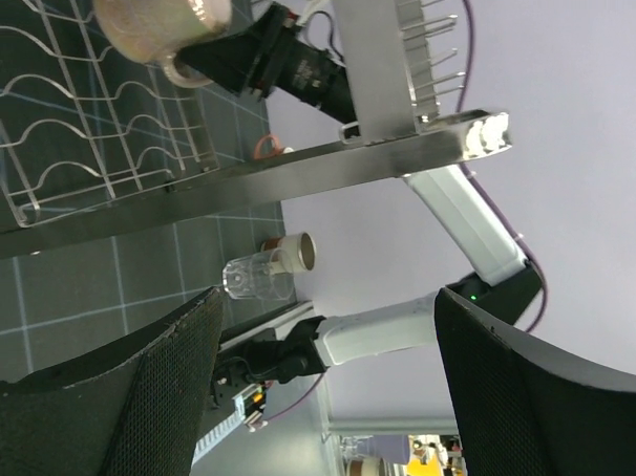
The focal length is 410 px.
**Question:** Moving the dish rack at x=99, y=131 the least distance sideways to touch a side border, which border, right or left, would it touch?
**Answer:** left

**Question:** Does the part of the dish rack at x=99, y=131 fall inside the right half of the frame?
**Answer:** no

